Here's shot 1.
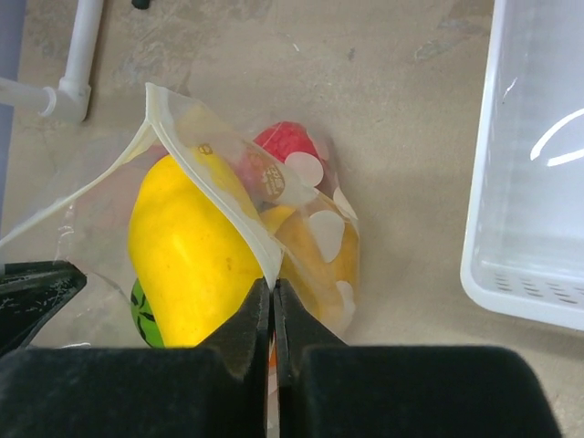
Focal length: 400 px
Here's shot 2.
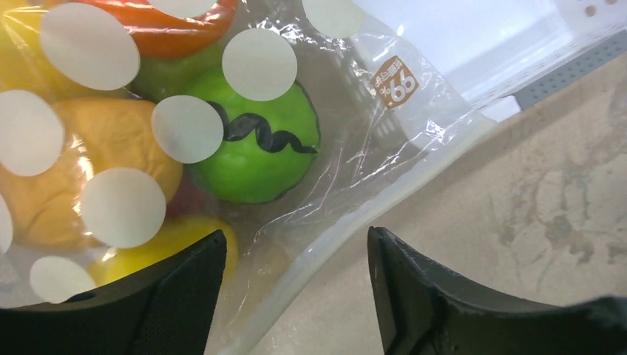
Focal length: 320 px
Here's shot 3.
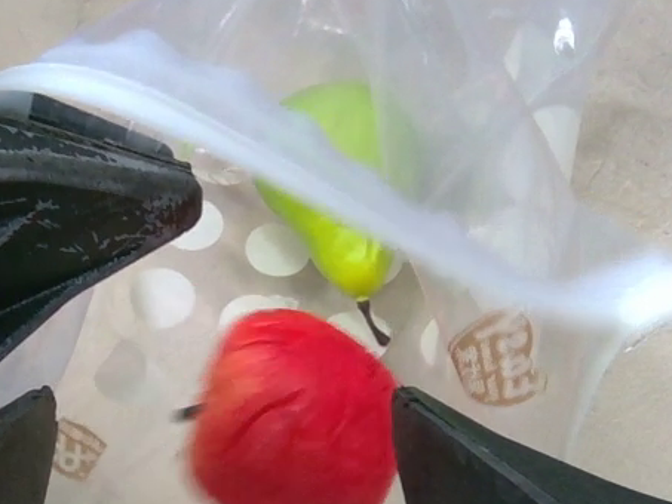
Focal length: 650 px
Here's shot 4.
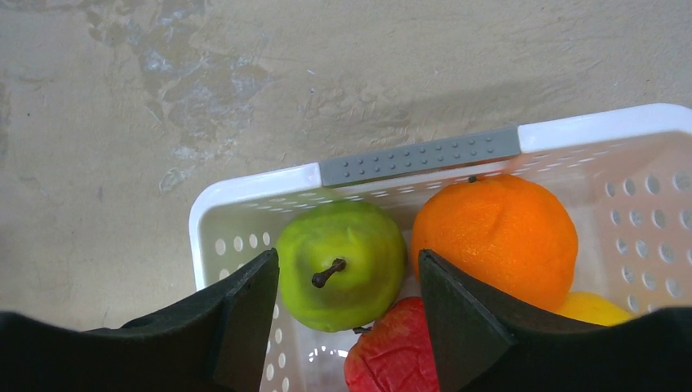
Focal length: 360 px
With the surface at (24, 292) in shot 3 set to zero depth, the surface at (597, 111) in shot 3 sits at 19.7 cm.
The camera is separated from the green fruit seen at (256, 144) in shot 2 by 14.7 cm.
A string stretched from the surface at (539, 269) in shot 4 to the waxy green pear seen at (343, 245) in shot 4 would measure 8.1 cm.
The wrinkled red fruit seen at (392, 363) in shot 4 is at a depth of 16.2 cm.
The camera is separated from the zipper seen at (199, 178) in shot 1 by 13.6 cm.
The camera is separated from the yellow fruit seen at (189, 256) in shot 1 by 16.2 cm.
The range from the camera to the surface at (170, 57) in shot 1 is 41.6 cm.
